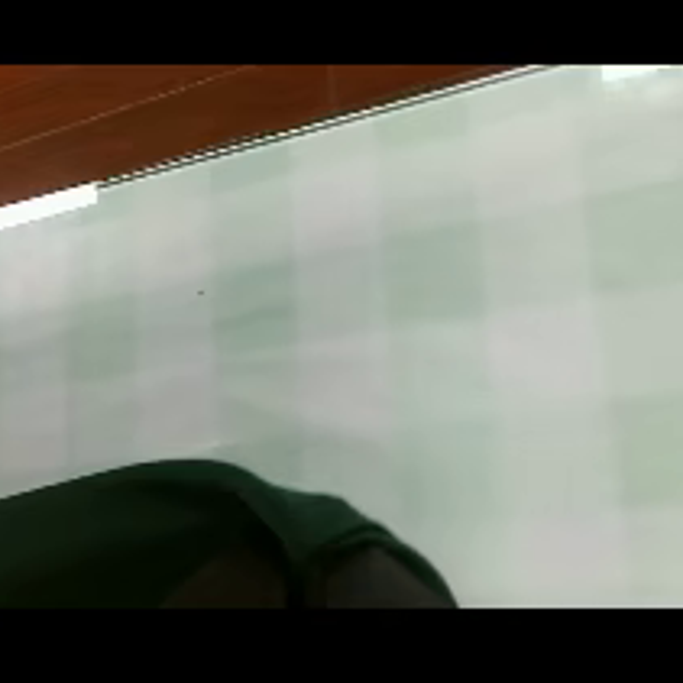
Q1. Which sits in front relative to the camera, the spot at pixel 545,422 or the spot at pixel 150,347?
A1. spot at pixel 545,422

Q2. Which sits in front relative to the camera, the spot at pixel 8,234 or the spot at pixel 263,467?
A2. spot at pixel 263,467

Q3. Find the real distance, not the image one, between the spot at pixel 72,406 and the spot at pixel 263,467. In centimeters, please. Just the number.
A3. 10.6

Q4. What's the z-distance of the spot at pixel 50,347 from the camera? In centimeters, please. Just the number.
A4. 36.3

